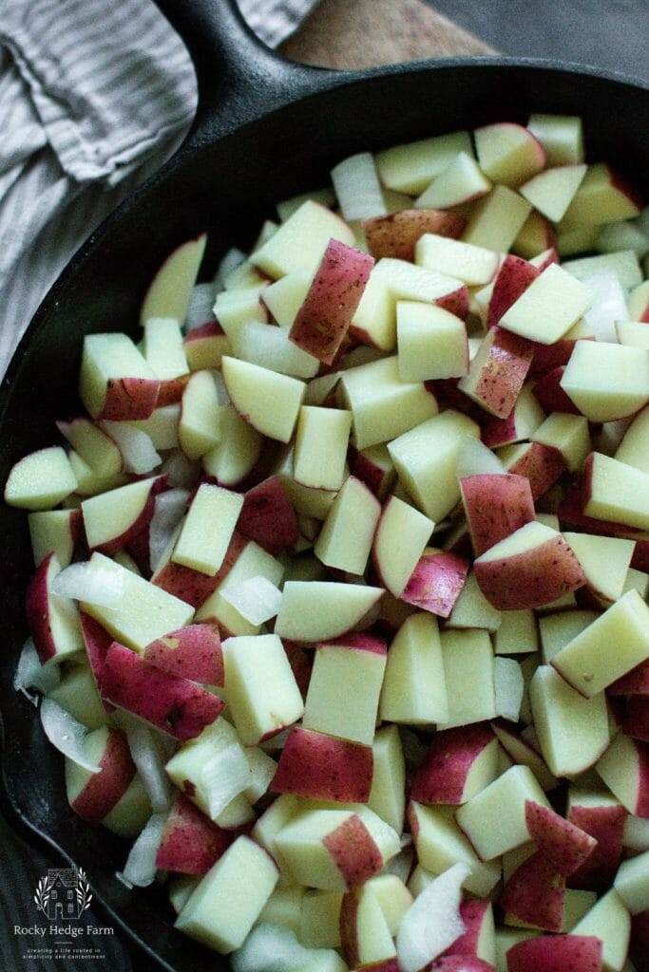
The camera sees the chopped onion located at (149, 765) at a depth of 33.0 cm.
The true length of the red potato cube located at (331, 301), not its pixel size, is 2.6 cm.
